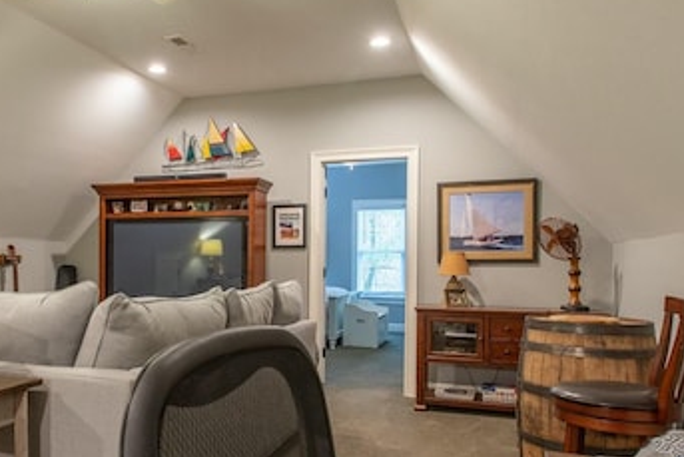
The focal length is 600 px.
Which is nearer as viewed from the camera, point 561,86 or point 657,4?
point 657,4

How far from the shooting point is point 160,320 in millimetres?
1968

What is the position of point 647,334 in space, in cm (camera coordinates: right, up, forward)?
(123, -45, 268)

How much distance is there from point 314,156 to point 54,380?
367 centimetres

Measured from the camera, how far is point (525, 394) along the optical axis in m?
2.81

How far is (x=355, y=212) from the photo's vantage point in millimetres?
9019

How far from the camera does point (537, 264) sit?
15.7 ft

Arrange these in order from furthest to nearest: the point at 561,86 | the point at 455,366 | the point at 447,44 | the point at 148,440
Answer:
1. the point at 455,366
2. the point at 447,44
3. the point at 561,86
4. the point at 148,440

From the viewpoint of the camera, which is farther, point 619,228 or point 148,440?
point 619,228

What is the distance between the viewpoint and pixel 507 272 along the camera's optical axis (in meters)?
4.82

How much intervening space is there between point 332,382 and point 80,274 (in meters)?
2.69

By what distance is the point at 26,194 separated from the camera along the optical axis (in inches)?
186

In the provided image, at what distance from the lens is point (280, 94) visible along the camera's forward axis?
17.4ft

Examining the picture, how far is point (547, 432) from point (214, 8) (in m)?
2.86

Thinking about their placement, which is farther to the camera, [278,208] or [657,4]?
[278,208]

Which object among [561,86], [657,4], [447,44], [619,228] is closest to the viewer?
[657,4]

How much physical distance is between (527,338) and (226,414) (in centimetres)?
242

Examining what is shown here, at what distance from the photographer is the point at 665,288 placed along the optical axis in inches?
126

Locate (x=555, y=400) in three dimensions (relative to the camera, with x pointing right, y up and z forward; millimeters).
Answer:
(847, -706, 2568)

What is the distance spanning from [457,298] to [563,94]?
7.88 ft

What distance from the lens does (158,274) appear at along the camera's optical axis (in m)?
5.05

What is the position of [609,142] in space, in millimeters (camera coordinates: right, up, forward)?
(1005, 321, 2548)

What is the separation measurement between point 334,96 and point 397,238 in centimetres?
409
